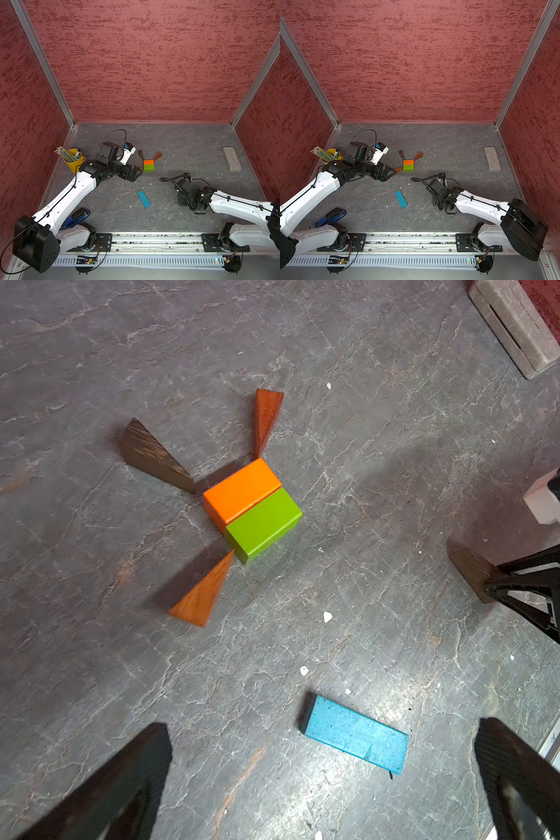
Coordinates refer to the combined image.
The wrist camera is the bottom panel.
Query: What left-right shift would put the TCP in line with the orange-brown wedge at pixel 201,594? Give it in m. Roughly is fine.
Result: left 0.09 metres
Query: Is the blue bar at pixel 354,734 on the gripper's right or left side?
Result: right
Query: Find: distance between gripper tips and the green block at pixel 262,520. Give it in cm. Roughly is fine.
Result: 19 centimetres
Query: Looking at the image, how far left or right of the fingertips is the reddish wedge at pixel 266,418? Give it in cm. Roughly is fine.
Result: left 5 centimetres
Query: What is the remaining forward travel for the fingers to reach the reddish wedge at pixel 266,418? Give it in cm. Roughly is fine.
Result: 25 centimetres
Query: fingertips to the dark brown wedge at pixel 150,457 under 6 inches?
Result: no
